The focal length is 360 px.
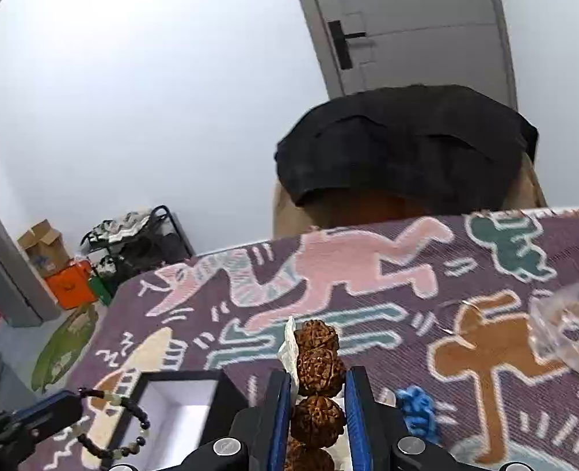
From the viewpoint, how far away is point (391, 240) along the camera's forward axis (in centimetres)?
44.2

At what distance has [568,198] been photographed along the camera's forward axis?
105.6 cm

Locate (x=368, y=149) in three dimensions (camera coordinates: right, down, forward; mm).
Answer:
(140, -159, 626)

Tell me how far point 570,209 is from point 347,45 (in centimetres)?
128.8

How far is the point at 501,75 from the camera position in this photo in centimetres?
133.2

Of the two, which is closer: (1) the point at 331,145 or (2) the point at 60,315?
(1) the point at 331,145

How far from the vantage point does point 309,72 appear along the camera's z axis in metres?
1.512

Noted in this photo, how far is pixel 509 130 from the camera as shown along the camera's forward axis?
525mm

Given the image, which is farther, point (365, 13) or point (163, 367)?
point (365, 13)

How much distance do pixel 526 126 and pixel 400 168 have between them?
0.900 feet

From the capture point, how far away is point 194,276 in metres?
0.547

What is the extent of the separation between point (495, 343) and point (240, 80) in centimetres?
160.3

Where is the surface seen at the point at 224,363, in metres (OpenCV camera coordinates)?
(-0.077, 0.144, 0.383)

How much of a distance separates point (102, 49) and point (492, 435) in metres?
2.133

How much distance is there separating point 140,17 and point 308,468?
6.416ft

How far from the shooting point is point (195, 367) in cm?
38.9

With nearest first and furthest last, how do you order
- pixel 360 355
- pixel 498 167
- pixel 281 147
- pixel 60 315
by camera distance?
pixel 360 355 → pixel 498 167 → pixel 281 147 → pixel 60 315

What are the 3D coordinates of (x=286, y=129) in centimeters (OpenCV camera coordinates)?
(-1.8, -51.8, 167.7)

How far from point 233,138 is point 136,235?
0.748 meters

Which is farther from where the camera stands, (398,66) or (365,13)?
(398,66)

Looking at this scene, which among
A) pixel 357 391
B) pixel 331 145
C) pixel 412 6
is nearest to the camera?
pixel 357 391

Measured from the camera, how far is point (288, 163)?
2.207ft

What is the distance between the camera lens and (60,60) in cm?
157.6
